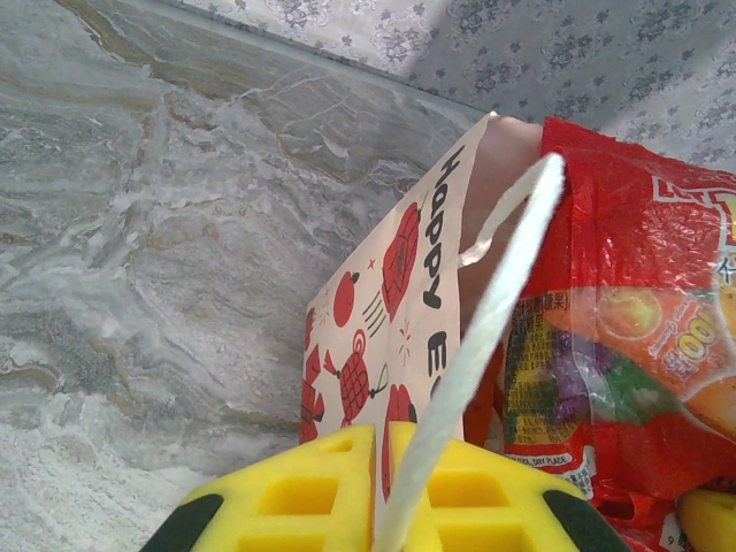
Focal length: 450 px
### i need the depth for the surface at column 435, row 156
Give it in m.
0.504

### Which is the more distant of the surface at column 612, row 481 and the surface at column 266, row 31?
surface at column 266, row 31

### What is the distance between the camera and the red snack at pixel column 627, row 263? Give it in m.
0.136

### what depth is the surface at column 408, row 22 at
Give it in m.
0.474

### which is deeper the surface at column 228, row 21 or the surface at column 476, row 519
surface at column 228, row 21

